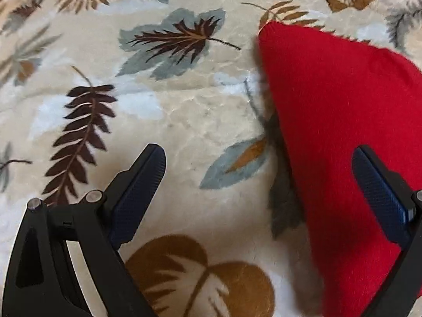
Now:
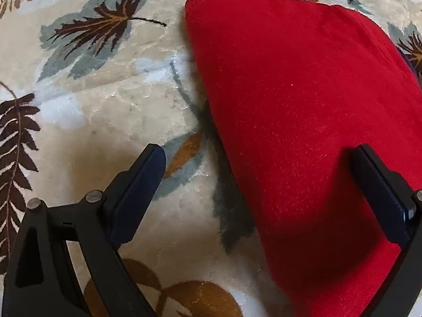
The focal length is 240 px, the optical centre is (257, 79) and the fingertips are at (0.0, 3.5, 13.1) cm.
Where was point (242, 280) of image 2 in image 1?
[282, 266]
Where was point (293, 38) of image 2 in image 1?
[351, 72]
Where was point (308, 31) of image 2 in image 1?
[360, 68]
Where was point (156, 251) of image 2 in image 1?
[210, 231]
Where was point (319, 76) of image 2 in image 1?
[367, 107]
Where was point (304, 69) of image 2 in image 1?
[355, 99]
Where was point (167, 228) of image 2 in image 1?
[223, 212]
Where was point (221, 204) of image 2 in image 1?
[275, 198]
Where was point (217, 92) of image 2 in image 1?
[284, 109]
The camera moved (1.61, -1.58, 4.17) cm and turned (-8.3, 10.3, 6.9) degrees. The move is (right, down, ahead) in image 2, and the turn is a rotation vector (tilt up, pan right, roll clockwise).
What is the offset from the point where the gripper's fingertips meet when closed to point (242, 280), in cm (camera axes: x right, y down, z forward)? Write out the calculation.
In image 1: (282, 266)
Lens distortion: too large to triangulate
Estimated depth ≈ 11.2 cm
Right of the camera ≈ -0.9 cm
Down from the camera ≈ 12.8 cm
From the fingertips = (right, down, depth) - fingertips = (-0.9, 12.8, 11.2) - (0.0, 3.5, 13.1) = (-0.9, 9.3, -1.9) cm
If I closed now, would that point be between the fingertips? no
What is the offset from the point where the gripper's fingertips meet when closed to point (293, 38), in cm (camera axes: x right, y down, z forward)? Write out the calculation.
In image 1: (351, 72)
Lens distortion: small
Corrected for the turn = (351, 72) rotated by (8.3, -10.3, -6.9) degrees = (302, 30)
Shift in x = 302 - 293 = 9 px, too small to triangulate
Estimated depth ≈ 16.6 cm
Right of the camera = (x - centre x) · depth / focal length = (293 - 257) · 16.6 / 240 = 2.5 cm
Down from the camera = (y - centre y) · depth / focal length = (38 - 79) · 16.6 / 240 = -2.8 cm
From the fingertips = (right, down, depth) - fingertips = (2.5, -2.8, 16.6) - (0.0, 3.5, 13.1) = (2.5, -6.3, 3.5) cm
If I closed now, would that point be between the fingertips? no
